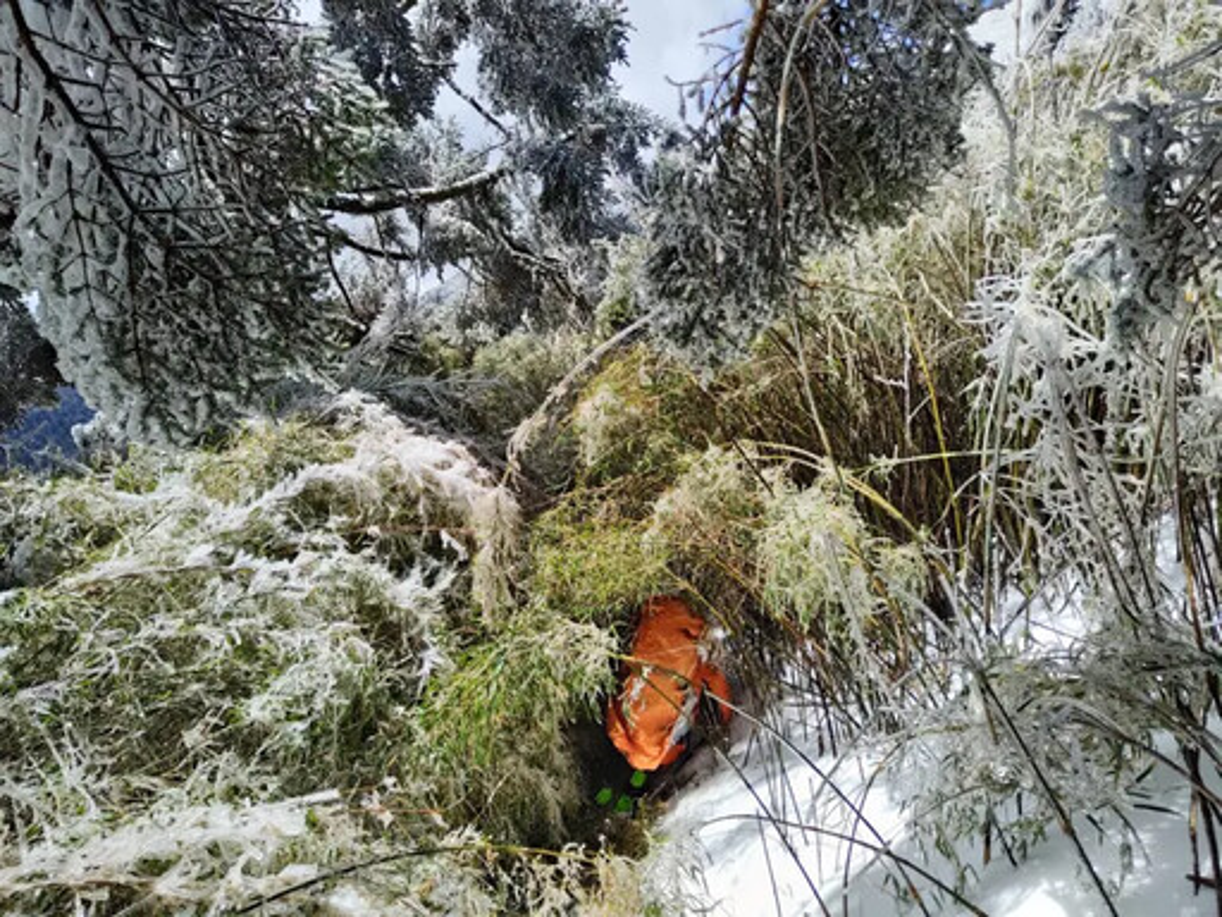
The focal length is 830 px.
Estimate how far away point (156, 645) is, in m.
2.380
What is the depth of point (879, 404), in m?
2.769
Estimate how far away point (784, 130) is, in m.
1.521
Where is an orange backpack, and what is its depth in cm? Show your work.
Location: (662, 686)
Edge pixels: (640, 770), (683, 602)
Size in pixels = sqrt((683 - 640)^2 + (770 - 602)^2) = 173 px
Physical size ≈ 62.0 cm
Depth = focal length * physical size / size in pixels = 830 * 62.0 / 173 = 297.5 cm
